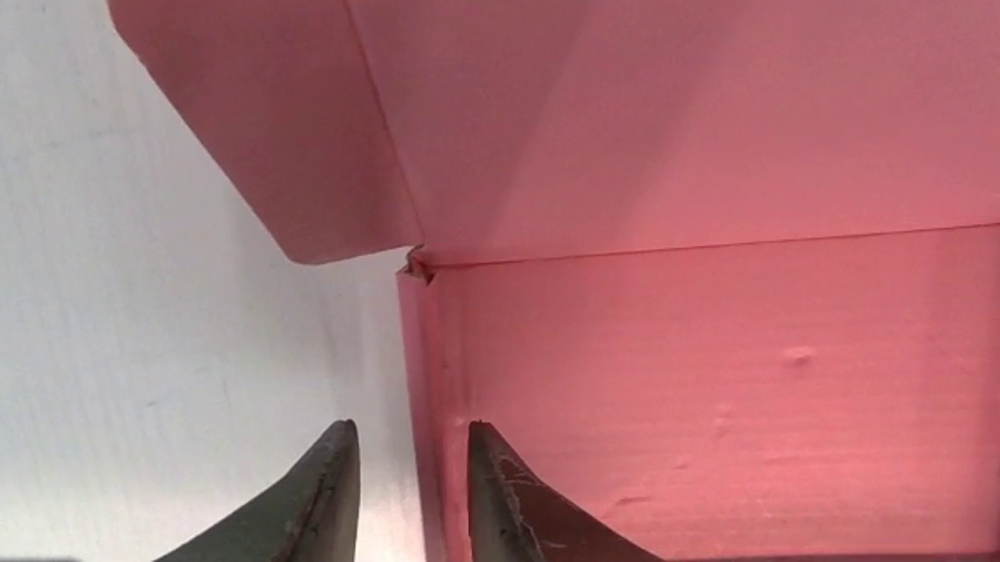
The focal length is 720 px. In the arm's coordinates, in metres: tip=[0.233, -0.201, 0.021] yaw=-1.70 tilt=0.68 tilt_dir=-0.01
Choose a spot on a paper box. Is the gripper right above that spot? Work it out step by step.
Paper box: at (716, 162)
Spot straight below the gripper: (411, 435)
Gap right in the picture ≈ 0.050 m
Gap up in the picture ≈ 0.054 m
Picture right, in the arm's axes = (cos(yaw), sin(yaw)) = (cos(-1.70), sin(-1.70)) = (-0.129, -0.992)
Picture up, in the arm's axes = (-sin(yaw), cos(yaw)) = (0.992, -0.129)
Move = gap right × picture right + gap up × picture up = 0.050 × (-0.129, -0.992) + 0.054 × (0.992, -0.129) = (0.047, -0.057) m
New position = tip + move = (0.233, -0.201) + (0.047, -0.057) = (0.280, -0.258) m
Length of the move = √(0.047² + (-0.057)²) = 0.074 m
Lined up (within 0.02 m)? 0.074 ≥ 0.02, so no
